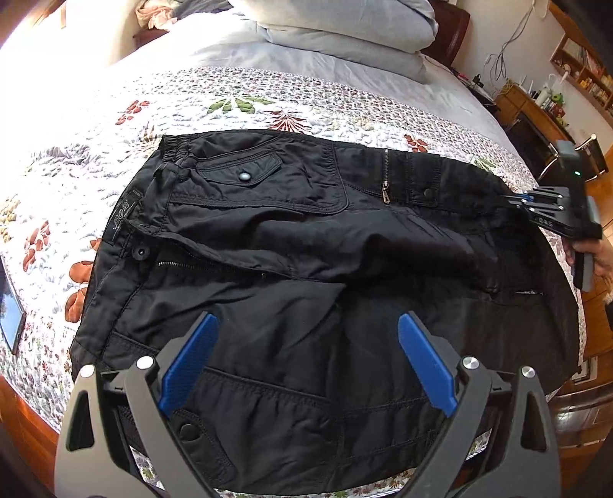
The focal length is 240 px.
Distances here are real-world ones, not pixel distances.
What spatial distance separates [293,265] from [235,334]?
8.3cm

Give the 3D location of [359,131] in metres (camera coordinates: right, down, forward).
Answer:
(0.096, -0.221, 0.385)

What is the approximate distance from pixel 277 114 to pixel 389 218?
27.5cm

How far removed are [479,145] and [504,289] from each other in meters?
0.474

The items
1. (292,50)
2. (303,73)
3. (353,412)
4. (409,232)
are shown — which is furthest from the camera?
(292,50)

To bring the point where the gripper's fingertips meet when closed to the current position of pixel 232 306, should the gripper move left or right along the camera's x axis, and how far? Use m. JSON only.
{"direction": "left", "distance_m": 0.063}

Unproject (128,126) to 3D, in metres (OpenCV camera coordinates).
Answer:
(-0.310, -0.217, 0.273)

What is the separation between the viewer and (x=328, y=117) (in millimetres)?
389

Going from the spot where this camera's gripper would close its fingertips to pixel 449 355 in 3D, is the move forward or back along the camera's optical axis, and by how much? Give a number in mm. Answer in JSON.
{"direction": "back", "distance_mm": 57}

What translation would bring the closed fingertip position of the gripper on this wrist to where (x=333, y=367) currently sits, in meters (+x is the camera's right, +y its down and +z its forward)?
(0.022, 0.061, 0.048)

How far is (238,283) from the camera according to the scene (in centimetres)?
20.2

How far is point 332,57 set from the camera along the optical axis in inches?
23.08

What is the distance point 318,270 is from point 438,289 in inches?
5.84

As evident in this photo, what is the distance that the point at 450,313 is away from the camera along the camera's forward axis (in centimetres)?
23.0

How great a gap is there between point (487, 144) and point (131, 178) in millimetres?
857

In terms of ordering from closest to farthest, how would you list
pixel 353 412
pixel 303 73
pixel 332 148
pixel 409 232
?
pixel 353 412
pixel 409 232
pixel 332 148
pixel 303 73

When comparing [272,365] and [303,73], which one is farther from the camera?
[303,73]

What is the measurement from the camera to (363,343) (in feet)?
0.656

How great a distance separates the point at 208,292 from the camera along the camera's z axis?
7.49 inches

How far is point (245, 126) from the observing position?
0.322 metres

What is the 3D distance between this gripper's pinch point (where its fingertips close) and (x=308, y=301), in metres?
0.062

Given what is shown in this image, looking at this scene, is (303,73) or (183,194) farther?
(303,73)

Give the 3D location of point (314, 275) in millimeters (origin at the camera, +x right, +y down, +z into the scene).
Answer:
(6, 21, 216)

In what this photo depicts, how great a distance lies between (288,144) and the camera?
0.986 feet

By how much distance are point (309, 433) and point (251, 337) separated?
0.094 m

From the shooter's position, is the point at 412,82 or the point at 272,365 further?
the point at 412,82

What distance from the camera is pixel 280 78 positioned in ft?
1.442
